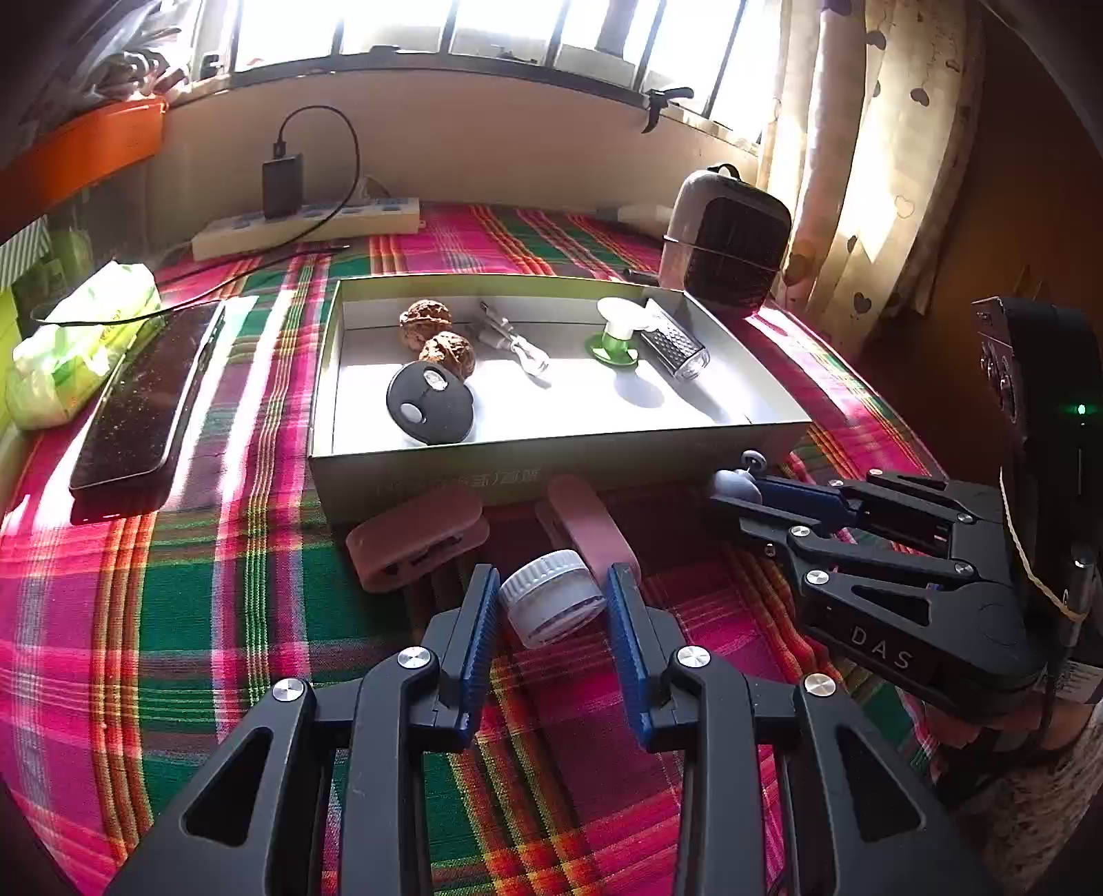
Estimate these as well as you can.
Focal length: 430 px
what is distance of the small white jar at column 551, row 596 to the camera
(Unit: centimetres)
11.0 cm
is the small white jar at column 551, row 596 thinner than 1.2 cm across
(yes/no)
No
